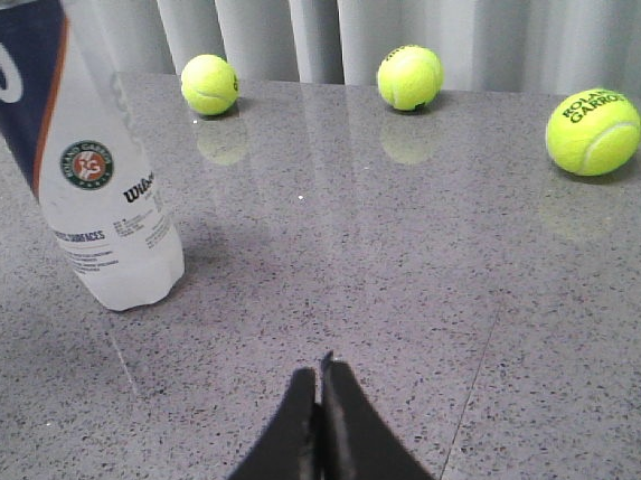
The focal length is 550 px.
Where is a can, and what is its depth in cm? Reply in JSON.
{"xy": [50, 90], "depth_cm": 28.4}
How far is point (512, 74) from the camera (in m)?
0.644
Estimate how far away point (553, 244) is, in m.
0.388
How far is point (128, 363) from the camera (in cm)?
34.8
